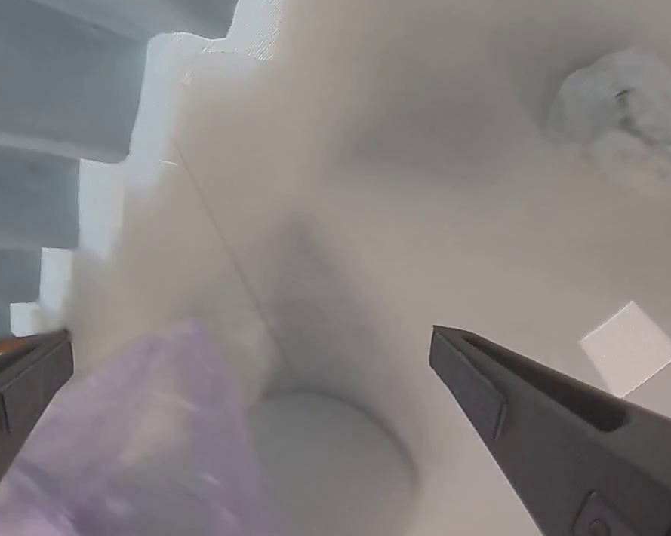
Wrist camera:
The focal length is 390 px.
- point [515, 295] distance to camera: 27.1 cm
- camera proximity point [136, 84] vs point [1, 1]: point [1, 1]
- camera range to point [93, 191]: 48.9 cm
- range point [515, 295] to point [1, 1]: 48.8 cm
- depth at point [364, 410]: 33.5 cm
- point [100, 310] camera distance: 51.0 cm
